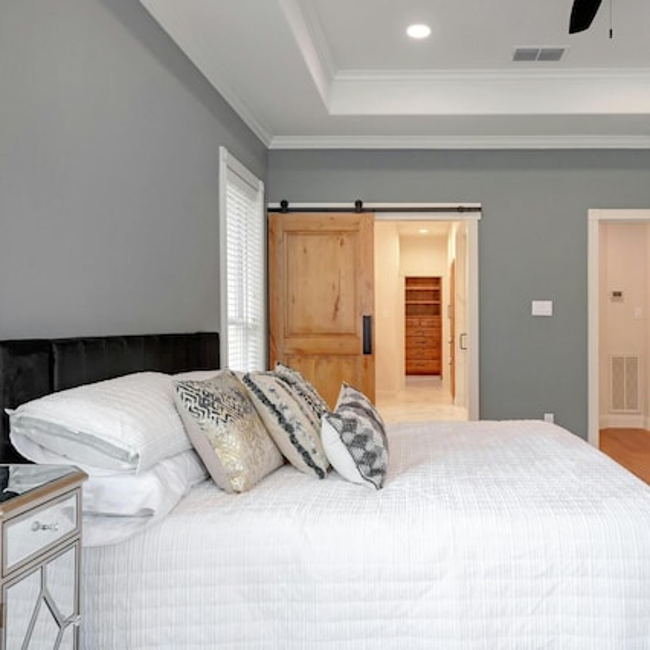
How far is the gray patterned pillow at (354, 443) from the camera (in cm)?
184.5
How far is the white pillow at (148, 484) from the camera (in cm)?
145.0
